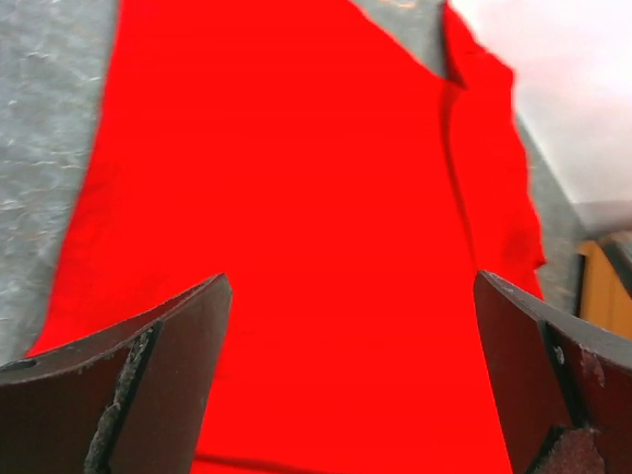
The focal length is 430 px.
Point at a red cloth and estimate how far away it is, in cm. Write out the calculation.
Location: (279, 151)
Endpoints: (267, 461), (348, 1)
Apparent size = sqrt((348 - 267)^2 + (461 - 1)^2) = 467 px
True size ≈ 38.1 cm
Distance = focal length * true size / apparent size = 430 * 38.1 / 467 = 35.1 cm
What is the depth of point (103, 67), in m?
0.241
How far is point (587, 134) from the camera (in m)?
0.628
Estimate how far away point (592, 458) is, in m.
0.076
